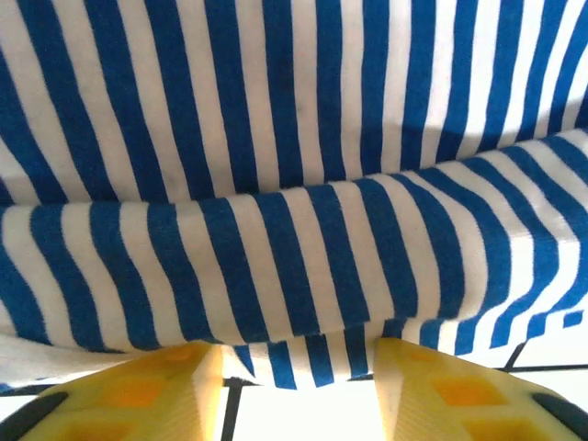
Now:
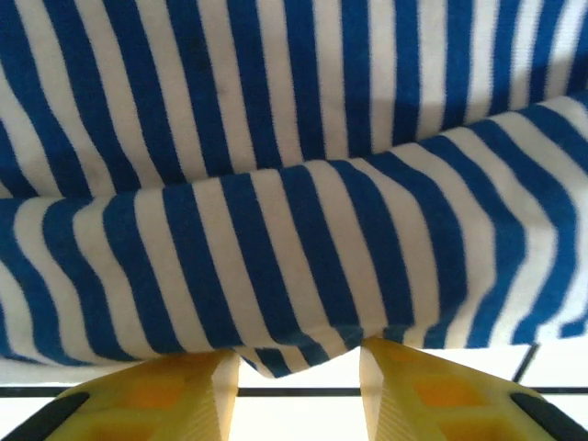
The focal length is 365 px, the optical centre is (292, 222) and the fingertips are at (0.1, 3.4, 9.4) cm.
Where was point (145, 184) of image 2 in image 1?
[219, 191]
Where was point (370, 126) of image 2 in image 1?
[421, 145]
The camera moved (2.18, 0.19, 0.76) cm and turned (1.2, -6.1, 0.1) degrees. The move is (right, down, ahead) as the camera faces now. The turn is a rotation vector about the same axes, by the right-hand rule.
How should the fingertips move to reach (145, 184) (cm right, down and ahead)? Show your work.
Match in image 1: (219, 191)
Lens distortion: small
With the camera's turn undone = (219, 191) rotated by (-1.2, 6.1, -0.1) degrees = (259, 199)
Shift in x = 259 - 145 = 114 px
Pixels from centre = 259 - 292 = -33 px
Depth = (focal length * move right - pixels from centre * move ahead) / shift = (365 * 2.18 - (-33) * 0.76) / 114 = (795.7 - (-25.08)) / 114 = 820.78 / 114 = 7.2 cm
Right of the camera = (x - centre x) * depth / focal length = (145 - 292) * 7.2 / 365 = -2.9 cm
Down from the camera = (y - centre y) * depth / focal length = (184 - 222) * 7.2 / 365 = -0.7 cm
From the fingertips = (right, down, depth) - fingertips = (-2.9, -0.7, 7.2) - (0.1, 3.4, 9.4) = (-3.0, -4.1, -2.2) cm
If I closed now, would that point be between the fingertips? no
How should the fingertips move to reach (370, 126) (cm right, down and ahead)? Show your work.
Match in image 1: (421, 145)
Lens distortion: small
With the camera's turn undone = (421, 145) rotated by (-1.2, 6.1, -0.1) degrees = (466, 149)
Shift in x = 466 - 370 = 96 px
Pixels from centre = 466 - 292 = 174 px
Depth = (focal length * move right - pixels from centre * move ahead) / shift = (365 * 2.18 - 174 * 0.76) / 96 = (795.7 - 132.24) / 96 = 663.46 / 96 = 6.9 cm
Right of the camera = (x - centre x) * depth / focal length = (370 - 292) * 6.9 / 365 = 1.5 cm
Down from the camera = (y - centre y) * depth / focal length = (126 - 222) * 6.9 / 365 = -1.8 cm
From the fingertips = (right, down, depth) - fingertips = (1.5, -1.8, 6.9) - (0.1, 3.4, 9.4) = (1.4, -5.2, -2.5) cm
If I closed now, would that point be between the fingertips? no
